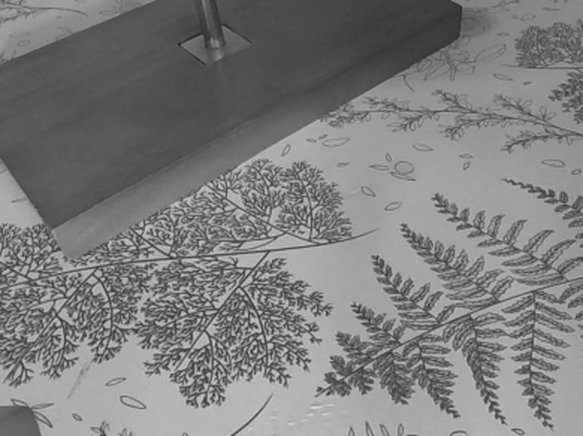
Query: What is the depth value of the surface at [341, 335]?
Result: 18.4 centimeters.
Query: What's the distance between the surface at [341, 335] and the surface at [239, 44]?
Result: 15.4 centimeters.
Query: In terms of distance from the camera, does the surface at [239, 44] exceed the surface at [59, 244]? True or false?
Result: True.
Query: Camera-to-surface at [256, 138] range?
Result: 24.1 centimeters.
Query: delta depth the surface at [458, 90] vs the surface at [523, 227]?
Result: 5.7 centimeters.
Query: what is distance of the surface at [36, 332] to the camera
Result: 19.7 centimeters.
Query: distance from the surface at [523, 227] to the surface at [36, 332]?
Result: 17.2 centimeters.
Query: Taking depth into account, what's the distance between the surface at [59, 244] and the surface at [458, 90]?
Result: 18.0 centimeters.
